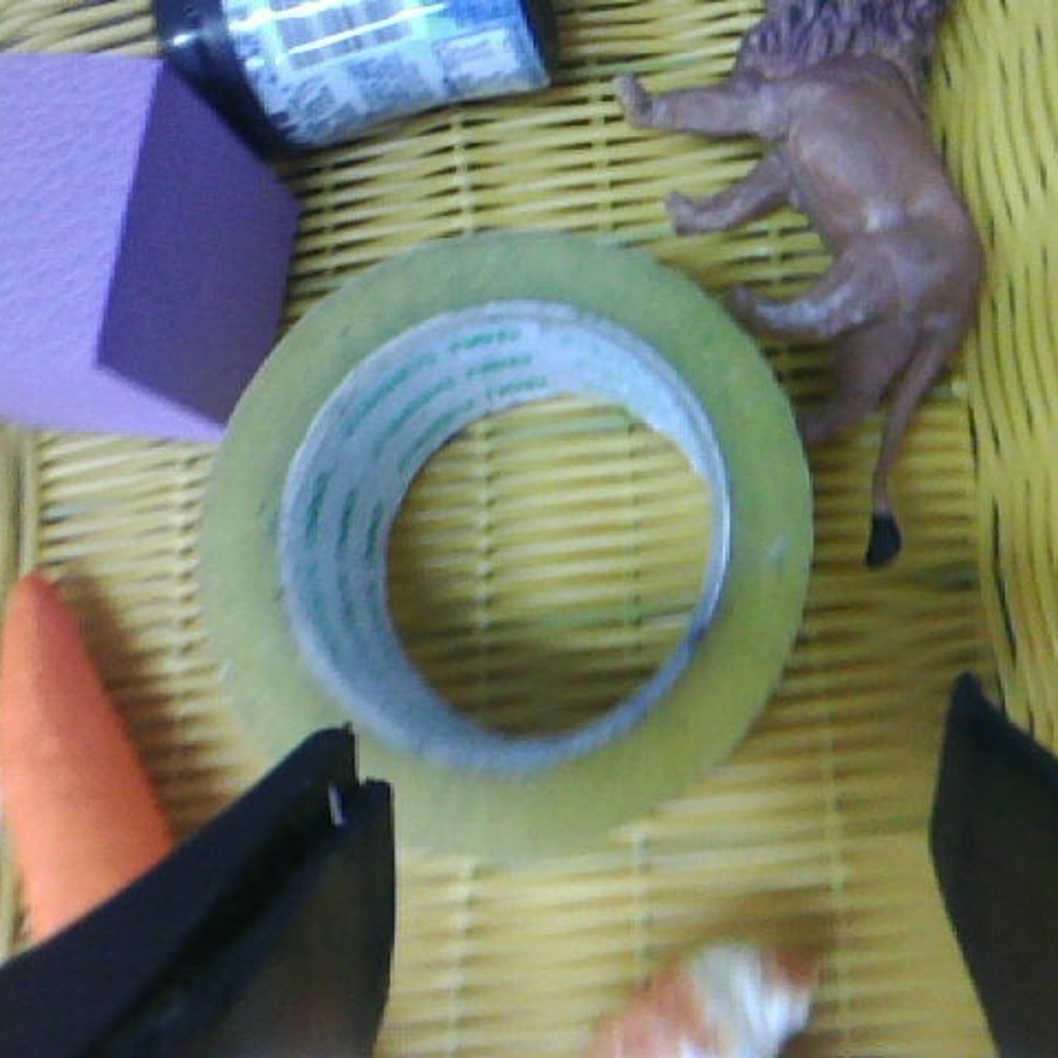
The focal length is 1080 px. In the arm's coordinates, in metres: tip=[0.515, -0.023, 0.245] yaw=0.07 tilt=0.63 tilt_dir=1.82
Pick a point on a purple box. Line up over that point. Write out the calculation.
Purple box: pixel (115, 236)
Spot straight below the gripper: (732, 794)
Gap right in the image ≈ -0.103 m
Gap up in the image ≈ 0.100 m
Image right, in the arm's axes = (cos(yaw), sin(yaw)) = (cos(0.07), sin(0.07)) = (0.998, 0.070)
Image up, in the arm's axes = (-sin(yaw), cos(yaw)) = (-0.070, 0.998)
Move = gap right · image right + gap up · image up = -0.103 · (0.998, 0.070) + 0.100 · (-0.070, 0.998) = (-0.110, 0.093) m
New position = tip + move = (0.515, -0.023) + (-0.110, 0.093) = (0.405, 0.070) m
Length of the move = √((-0.110)² + 0.093²) = 0.144 m
Lined up before the move (within 0.02 m)? 0.144 ≥ 0.02, so no
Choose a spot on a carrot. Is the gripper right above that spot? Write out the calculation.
Carrot: pixel (84, 821)
Spot straight below the gripper: (732, 794)
Gap right in the image ≈ -0.123 m
Gap up in the image ≈ -0.002 m
Image right, in the arm's axes = (cos(yaw), sin(yaw)) = (cos(0.07), sin(0.07)) = (0.998, 0.070)
Image up, in the arm's axes = (-sin(yaw), cos(yaw)) = (-0.070, 0.998)
Move = gap right · image right + gap up · image up = -0.123 · (0.998, 0.070) + (-0.002) · (-0.070, 0.998) = (-0.123, -0.011) m
New position = tip + move = (0.515, -0.023) + (-0.123, -0.011) = (0.392, -0.034) m
Length of the move = √((-0.123)² + (-0.011)²) = 0.123 m
Lined up (within 0.02 m)? 0.123 ≥ 0.02, so no
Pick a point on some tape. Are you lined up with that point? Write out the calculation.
Tape: pixel (457, 331)
Spot straight below the gripper: (732, 794)
Gap right in the image ≈ -0.045 m
Gap up in the image ≈ 0.085 m
Image right, in the arm's axes = (cos(yaw), sin(yaw)) = (cos(0.07), sin(0.07)) = (0.998, 0.070)
Image up, in the arm's axes = (-sin(yaw), cos(yaw)) = (-0.070, 0.998)
Move = gap right · image right + gap up · image up = -0.045 · (0.998, 0.070) + 0.085 · (-0.070, 0.998) = (-0.051, 0.082) m
New position = tip + move = (0.515, -0.023) + (-0.051, 0.082) = (0.464, 0.059) m
Length of the move = √((-0.051)² + 0.082²) = 0.097 m
Lined up (within 0.02 m)? 0.097 ≥ 0.02, so no
